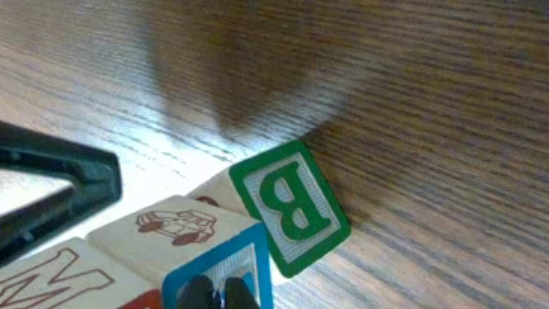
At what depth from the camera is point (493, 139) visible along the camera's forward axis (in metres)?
0.106

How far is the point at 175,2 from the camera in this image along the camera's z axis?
0.155 meters

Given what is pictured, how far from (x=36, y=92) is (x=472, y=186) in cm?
21.6

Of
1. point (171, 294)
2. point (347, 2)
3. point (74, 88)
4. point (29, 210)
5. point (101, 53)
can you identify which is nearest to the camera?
point (171, 294)

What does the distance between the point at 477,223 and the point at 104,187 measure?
0.108 m

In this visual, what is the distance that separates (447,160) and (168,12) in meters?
0.099

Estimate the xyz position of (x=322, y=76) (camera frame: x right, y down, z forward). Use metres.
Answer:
(0.012, -0.020, 0.128)

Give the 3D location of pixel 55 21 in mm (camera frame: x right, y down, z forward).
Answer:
(-100, -61, 210)

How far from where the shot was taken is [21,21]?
0.760 feet

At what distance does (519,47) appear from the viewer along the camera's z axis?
98 mm

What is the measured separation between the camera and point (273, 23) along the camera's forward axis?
0.435ft

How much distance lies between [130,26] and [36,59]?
0.089m

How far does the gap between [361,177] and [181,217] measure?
0.158ft

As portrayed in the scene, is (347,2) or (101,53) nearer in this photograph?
(347,2)

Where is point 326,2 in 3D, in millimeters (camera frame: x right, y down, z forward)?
(13, -37, 120)

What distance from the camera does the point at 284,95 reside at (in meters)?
0.138

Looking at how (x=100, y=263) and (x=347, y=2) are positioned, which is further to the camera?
(x=347, y=2)

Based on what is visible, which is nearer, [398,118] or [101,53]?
[398,118]

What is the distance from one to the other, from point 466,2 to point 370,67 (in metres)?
0.026

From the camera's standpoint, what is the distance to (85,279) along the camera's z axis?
0.090 metres

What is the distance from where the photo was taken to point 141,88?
18.1cm

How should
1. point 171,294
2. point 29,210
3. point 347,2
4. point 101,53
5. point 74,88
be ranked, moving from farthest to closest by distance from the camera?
point 74,88 → point 101,53 → point 29,210 → point 347,2 → point 171,294

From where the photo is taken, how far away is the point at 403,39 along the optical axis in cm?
11.1
